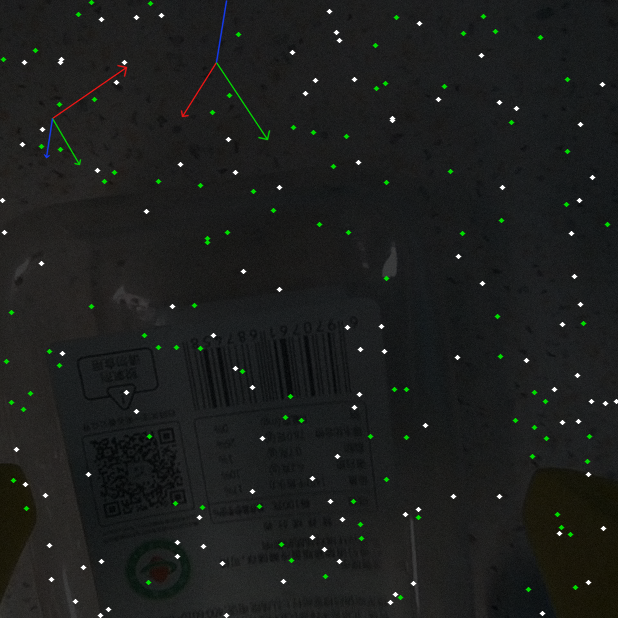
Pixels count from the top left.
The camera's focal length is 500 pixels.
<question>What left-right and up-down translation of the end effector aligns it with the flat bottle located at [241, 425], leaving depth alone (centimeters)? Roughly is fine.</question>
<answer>Move the gripper 1 cm to the left and 1 cm up.</answer>
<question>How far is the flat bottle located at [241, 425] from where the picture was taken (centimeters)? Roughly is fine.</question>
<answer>Somewhere near 9 cm.</answer>
